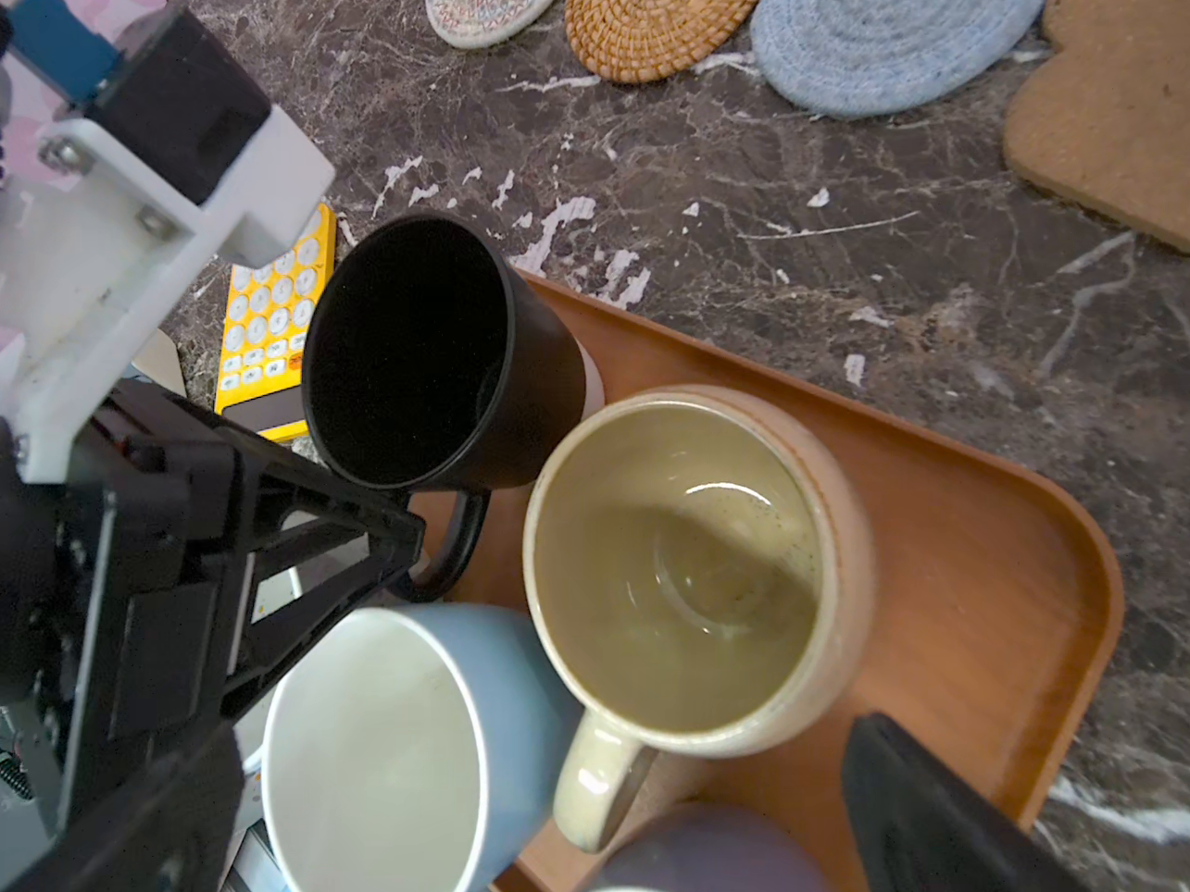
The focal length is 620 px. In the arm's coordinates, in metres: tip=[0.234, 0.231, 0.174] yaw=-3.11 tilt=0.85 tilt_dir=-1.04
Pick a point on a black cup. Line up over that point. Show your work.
Black cup: pixel (416, 348)
Going straight down, the gripper lands at: (734, 642)
Error right in the picture ≈ -0.111 m
Error up in the picture ≈ 0.109 m
Picture right, in the arm's axes = (cos(yaw), sin(yaw)) = (cos(-3.11), sin(-3.11)) = (-1.000, -0.032)
Picture up, in the arm's axes = (-sin(yaw), cos(yaw)) = (0.032, -1.000)
Move = error right × picture right + error up × picture up = -0.111 × (-1.000, -0.032) + 0.109 × (0.032, -1.000) = (0.114, -0.105) m
Target = tip + move = (0.234, 0.231) + (0.114, -0.105) = (0.348, 0.126) m
Length of the move = √(0.114² + (-0.105)²) = 0.155 m
Lined up already (within 0.02 m)? 0.155 ≥ 0.02, so no
